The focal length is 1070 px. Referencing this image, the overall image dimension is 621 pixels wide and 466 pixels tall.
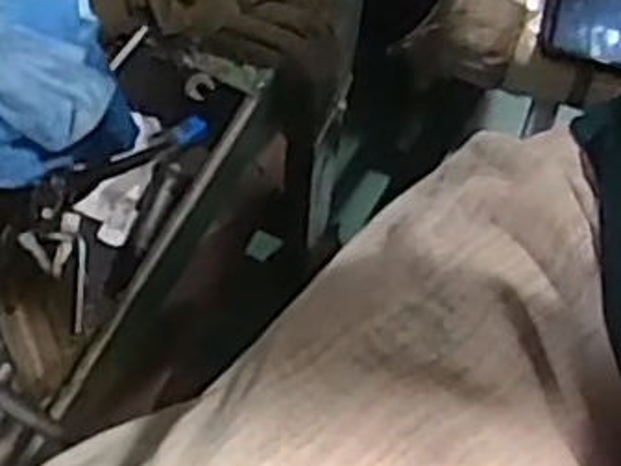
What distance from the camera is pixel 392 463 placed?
39.0cm

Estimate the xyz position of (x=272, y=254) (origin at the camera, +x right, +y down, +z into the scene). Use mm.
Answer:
(-48, 27, 1340)

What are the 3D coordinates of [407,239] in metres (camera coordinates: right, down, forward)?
(0.042, 0.003, 0.466)

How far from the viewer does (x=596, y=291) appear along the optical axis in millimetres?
430

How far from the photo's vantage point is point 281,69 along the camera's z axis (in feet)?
2.217

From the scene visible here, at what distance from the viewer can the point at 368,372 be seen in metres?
0.410

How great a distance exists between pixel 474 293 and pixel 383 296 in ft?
0.120

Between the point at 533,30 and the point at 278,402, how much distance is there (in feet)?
1.359

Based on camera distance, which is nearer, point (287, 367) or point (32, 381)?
point (287, 367)

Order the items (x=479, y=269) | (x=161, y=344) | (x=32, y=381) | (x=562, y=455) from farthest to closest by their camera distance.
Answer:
(x=161, y=344) > (x=32, y=381) > (x=479, y=269) > (x=562, y=455)

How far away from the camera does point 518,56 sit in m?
0.725

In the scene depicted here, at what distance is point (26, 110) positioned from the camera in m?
0.453

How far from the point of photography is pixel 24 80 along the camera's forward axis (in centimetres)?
45.2

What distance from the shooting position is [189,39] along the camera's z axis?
67.1cm

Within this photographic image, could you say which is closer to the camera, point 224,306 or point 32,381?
point 32,381

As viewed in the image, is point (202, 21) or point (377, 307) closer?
point (377, 307)

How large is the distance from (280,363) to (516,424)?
92 mm

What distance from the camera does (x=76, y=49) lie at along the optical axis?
18.46 inches

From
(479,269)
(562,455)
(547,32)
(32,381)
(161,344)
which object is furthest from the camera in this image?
(161,344)

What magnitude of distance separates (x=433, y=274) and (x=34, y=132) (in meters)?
0.181

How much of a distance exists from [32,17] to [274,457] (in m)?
0.223

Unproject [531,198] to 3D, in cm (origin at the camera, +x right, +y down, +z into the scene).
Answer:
(9.3, -1.4, 45.3)

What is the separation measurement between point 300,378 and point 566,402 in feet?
0.342
